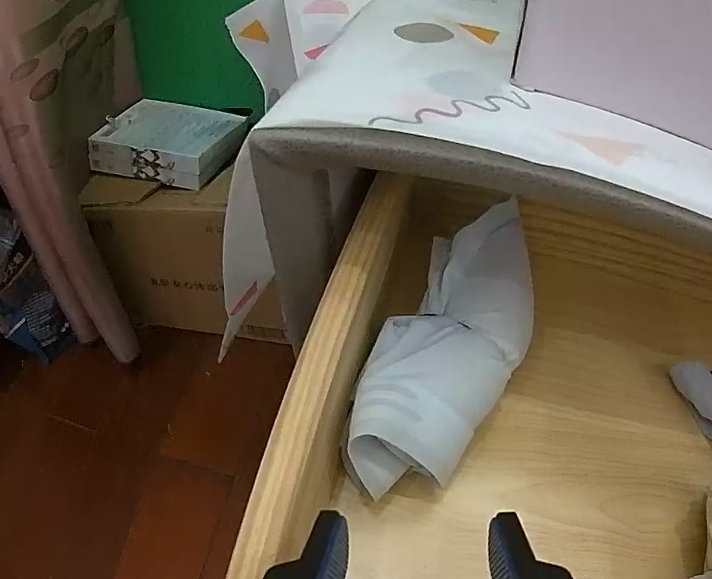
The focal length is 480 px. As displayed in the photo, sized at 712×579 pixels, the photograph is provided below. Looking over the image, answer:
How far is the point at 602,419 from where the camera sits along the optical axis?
0.771 feet

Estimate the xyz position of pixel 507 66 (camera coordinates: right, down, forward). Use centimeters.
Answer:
(6.8, -11.3, 20.9)

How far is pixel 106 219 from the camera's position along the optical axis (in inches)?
21.01

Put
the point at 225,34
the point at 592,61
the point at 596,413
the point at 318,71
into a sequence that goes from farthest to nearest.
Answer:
the point at 225,34 → the point at 596,413 → the point at 318,71 → the point at 592,61

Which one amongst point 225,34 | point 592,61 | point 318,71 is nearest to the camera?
point 592,61

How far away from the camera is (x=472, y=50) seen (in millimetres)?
222

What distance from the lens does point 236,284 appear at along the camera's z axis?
0.884 feet

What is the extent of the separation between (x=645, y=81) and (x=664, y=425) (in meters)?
0.192

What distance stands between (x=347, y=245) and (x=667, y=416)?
0.209 meters

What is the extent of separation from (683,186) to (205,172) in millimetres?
513

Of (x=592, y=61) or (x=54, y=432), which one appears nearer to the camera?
(x=592, y=61)

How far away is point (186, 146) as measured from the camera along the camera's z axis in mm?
545

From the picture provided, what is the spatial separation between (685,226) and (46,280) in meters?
0.698

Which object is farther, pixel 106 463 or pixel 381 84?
pixel 106 463

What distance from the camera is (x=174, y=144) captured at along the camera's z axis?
0.545 m

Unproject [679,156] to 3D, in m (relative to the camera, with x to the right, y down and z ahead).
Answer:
(0.131, -0.064, 0.163)

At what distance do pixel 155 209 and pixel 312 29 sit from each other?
264 millimetres

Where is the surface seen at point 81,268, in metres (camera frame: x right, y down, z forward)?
(-0.317, -0.040, 0.491)

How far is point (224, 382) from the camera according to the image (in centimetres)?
63.9

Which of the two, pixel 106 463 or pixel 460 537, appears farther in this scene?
pixel 106 463

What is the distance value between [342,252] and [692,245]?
5.84 inches

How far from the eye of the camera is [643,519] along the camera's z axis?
0.195m

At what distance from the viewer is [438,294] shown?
24.0 cm
